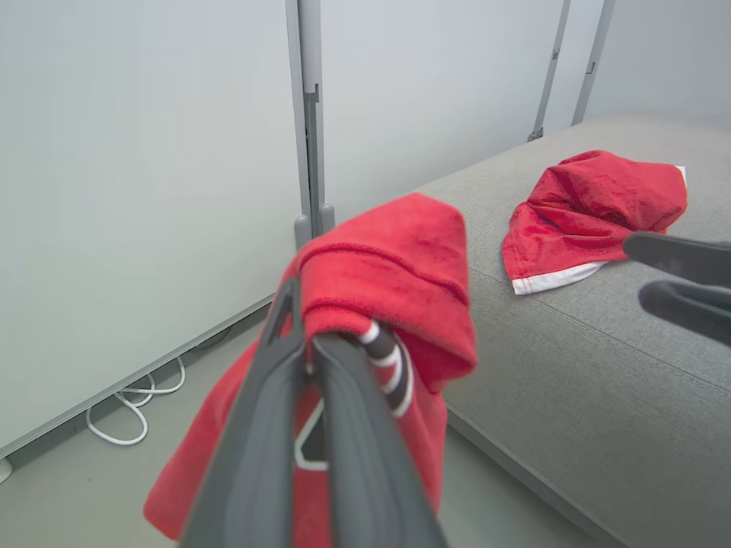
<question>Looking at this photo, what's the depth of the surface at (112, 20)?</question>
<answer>420 millimeters</answer>
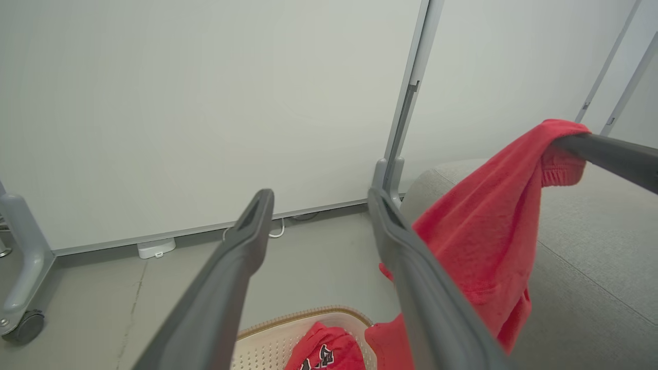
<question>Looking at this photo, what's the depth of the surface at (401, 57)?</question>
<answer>714 millimeters</answer>
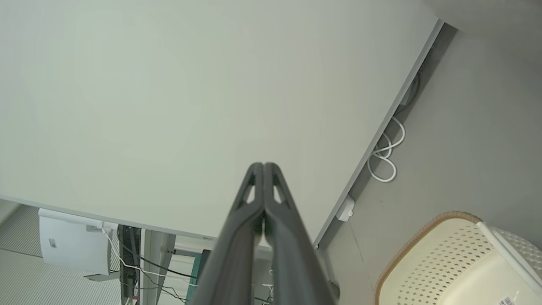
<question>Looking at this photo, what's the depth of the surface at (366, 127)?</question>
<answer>766 millimeters</answer>
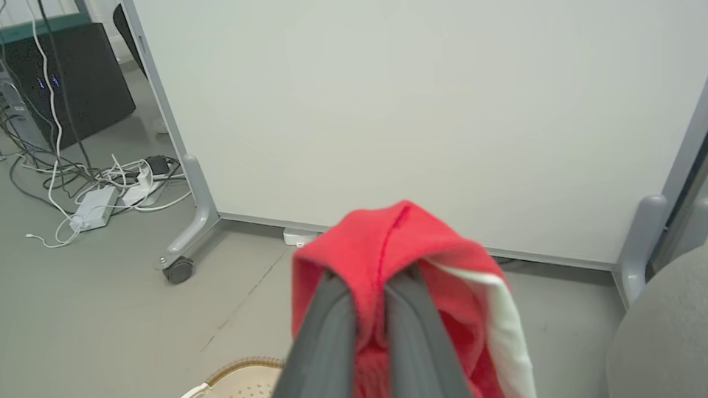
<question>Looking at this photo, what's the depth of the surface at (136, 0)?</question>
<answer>696 millimeters</answer>
